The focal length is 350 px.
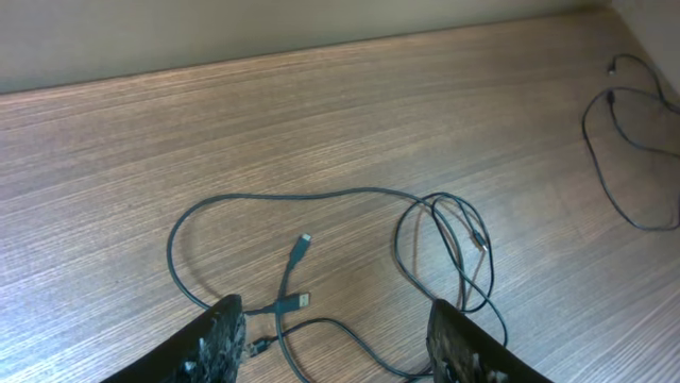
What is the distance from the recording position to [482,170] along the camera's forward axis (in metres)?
0.475

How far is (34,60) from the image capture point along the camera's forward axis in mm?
316

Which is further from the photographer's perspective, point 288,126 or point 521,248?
point 521,248

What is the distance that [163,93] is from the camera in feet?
1.222

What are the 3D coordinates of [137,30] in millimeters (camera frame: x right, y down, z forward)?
(-198, -158, 333)

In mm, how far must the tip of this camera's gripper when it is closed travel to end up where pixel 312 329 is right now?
262

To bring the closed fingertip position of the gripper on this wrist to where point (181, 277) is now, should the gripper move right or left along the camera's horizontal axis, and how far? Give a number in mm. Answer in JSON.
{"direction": "left", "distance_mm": 146}

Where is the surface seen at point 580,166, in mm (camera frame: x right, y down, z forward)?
(382, -41, 543)

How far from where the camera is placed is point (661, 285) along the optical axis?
1.654 ft

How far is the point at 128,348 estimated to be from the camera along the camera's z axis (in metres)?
0.286

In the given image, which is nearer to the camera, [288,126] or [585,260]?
[288,126]

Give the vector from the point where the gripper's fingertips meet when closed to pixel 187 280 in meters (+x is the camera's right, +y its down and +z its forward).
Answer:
(-0.141, 0.047, 0.222)

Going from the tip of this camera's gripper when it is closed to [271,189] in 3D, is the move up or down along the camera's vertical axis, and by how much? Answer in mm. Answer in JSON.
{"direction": "up", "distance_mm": 37}

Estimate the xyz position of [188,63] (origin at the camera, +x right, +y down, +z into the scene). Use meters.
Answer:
(-0.176, -0.150, 0.397)

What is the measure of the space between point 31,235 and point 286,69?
308 mm

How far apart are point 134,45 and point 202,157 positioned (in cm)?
13.1

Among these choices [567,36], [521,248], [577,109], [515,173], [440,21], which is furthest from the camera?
[567,36]

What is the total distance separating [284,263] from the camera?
0.350 m

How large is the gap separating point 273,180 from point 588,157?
1.675 ft

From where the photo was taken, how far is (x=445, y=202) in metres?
0.437

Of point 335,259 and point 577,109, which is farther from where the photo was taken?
point 577,109

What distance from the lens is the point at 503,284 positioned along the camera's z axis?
420mm

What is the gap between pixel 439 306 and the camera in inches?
3.46

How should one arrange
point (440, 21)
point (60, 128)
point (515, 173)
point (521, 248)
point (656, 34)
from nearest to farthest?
1. point (60, 128)
2. point (521, 248)
3. point (515, 173)
4. point (440, 21)
5. point (656, 34)

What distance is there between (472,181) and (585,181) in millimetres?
219

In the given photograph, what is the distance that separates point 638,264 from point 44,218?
73.5 centimetres

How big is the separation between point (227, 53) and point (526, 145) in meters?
0.442
